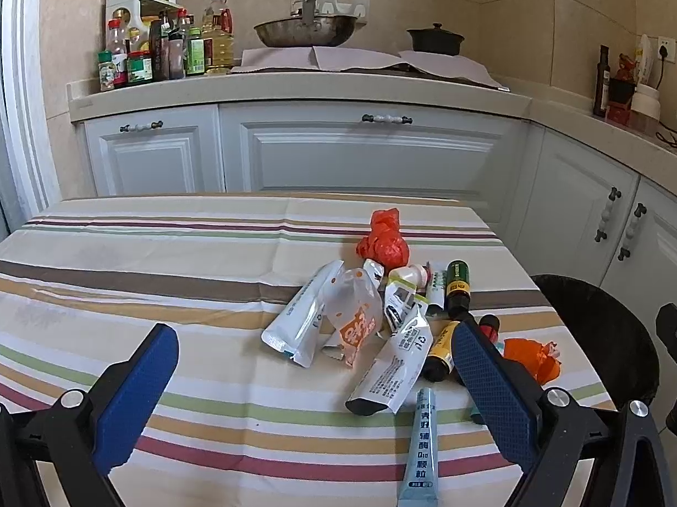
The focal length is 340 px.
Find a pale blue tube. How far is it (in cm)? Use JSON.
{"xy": [422, 452], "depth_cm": 16.3}
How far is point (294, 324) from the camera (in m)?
0.25
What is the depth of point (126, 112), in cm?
70.2
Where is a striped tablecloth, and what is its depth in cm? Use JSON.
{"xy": [89, 282], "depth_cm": 31.5}
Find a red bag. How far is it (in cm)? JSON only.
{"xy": [383, 244], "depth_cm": 33.0}
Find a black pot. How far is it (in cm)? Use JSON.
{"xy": [435, 40], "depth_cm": 86.7}
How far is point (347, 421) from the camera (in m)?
0.20
